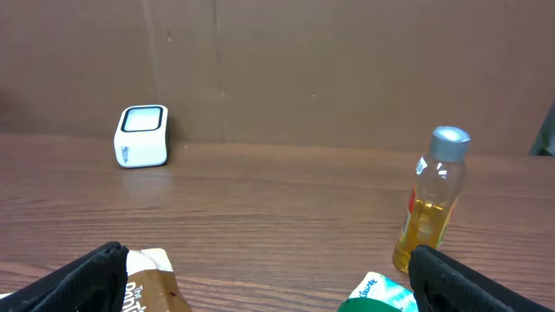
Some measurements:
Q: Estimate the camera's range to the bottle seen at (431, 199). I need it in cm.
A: 27.6
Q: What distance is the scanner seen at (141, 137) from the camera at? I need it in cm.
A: 51.1
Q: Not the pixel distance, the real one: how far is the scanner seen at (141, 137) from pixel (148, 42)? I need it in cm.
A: 20.7
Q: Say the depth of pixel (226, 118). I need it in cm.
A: 62.3
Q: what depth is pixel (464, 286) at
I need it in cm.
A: 7.0
